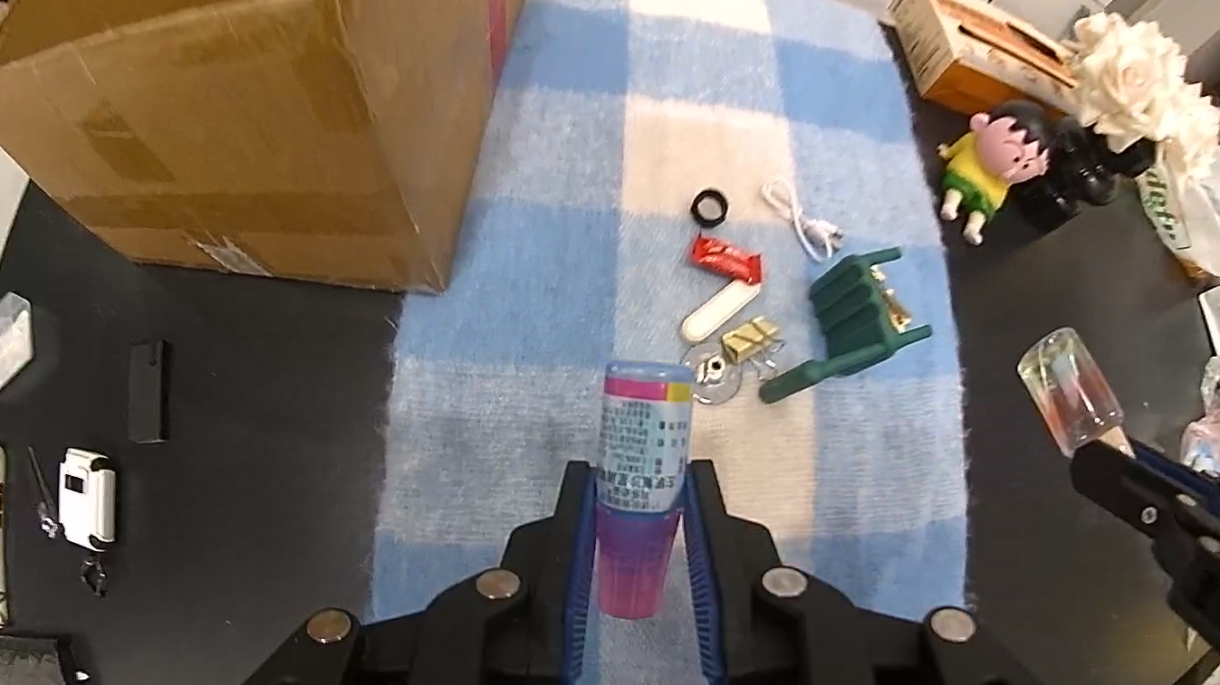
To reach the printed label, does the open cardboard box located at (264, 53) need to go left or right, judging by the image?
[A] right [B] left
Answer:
A
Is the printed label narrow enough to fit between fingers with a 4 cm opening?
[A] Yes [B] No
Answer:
A
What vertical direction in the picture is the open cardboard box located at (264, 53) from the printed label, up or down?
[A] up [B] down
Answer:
A
